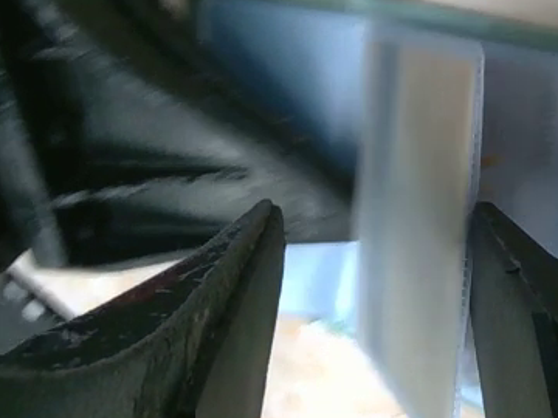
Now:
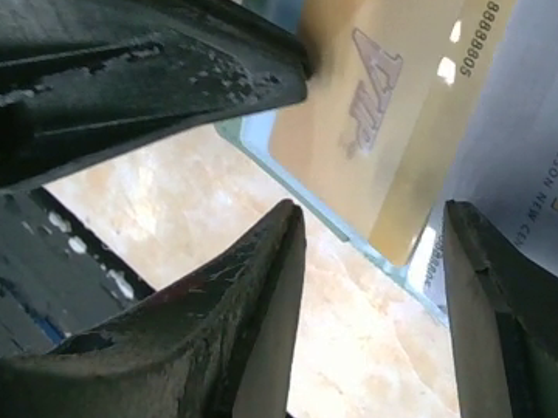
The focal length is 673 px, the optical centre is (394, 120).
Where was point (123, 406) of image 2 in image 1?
on the gripper
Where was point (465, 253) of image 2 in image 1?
on the gripper
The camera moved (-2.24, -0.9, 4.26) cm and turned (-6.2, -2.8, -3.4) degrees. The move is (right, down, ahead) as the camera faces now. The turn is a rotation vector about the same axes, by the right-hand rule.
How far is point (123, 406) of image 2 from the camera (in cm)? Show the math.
In image 1: it moves with the camera, so can't triangulate
Depth by eye ~ 4.5 cm
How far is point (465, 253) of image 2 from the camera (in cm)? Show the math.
In image 1: it moves with the camera, so can't triangulate
Depth by eye ~ 10.9 cm
